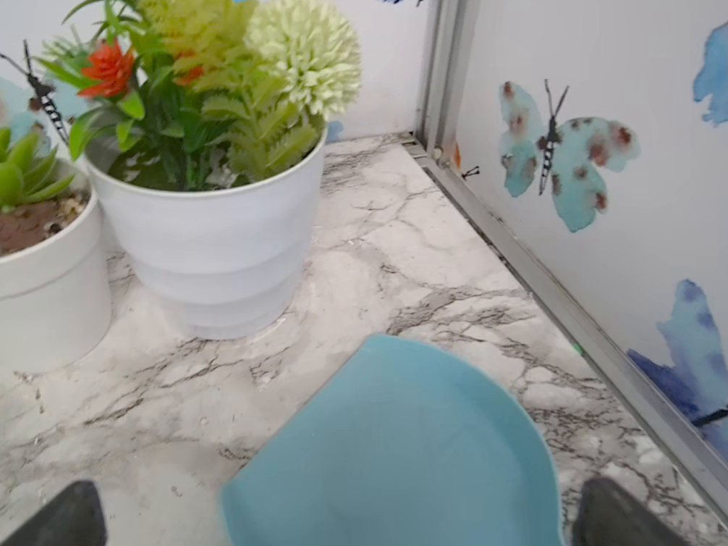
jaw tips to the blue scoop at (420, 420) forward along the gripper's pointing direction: 12.8 cm.
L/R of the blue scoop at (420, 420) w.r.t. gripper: Right.
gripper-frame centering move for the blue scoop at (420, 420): Right 4.8 cm and down 11.0 cm.
